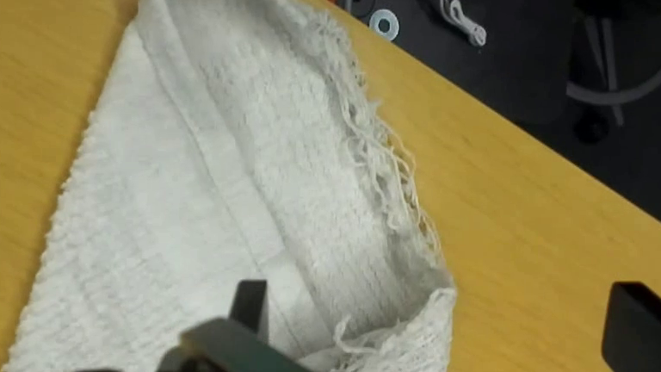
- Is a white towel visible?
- yes
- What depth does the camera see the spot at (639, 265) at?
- Approximately 0.310 meters.
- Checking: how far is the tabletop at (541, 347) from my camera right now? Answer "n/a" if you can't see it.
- Close to 0.293 meters.
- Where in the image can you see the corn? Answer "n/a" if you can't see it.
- n/a
